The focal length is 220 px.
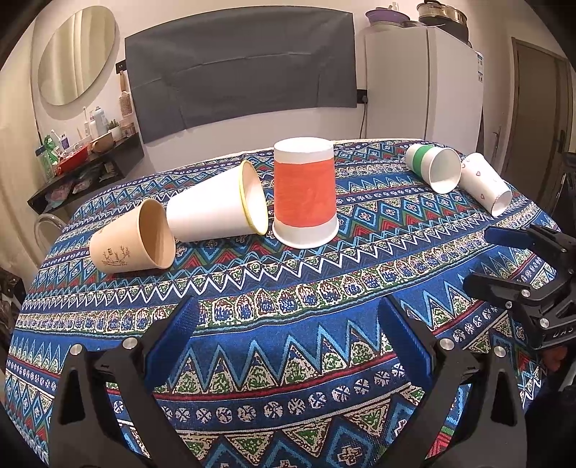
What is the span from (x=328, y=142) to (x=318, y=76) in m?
1.045

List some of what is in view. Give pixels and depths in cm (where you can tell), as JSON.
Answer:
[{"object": "tablecloth", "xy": [288, 295], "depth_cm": 17.0}, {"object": "mirror", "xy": [77, 58]}]

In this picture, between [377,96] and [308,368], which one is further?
[377,96]

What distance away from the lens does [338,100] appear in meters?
1.028

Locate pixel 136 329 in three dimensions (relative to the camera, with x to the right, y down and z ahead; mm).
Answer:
(-127, 78, 142)

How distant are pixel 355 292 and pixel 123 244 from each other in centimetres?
20.4

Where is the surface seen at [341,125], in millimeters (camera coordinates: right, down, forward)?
(302, -626, 1124)

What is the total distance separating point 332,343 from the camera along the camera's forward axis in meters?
0.136

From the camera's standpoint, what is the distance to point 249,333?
14.6 cm

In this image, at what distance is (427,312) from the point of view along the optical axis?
144 millimetres

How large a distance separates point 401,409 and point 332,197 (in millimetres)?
179

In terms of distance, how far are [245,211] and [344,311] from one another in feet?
0.362

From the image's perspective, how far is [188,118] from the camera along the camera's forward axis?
877 mm

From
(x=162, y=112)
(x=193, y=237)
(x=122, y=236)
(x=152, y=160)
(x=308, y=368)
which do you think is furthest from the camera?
(x=152, y=160)

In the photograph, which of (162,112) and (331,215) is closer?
(331,215)

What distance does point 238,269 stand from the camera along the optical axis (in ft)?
0.634

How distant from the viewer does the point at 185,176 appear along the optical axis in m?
0.390

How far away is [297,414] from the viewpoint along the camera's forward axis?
99mm
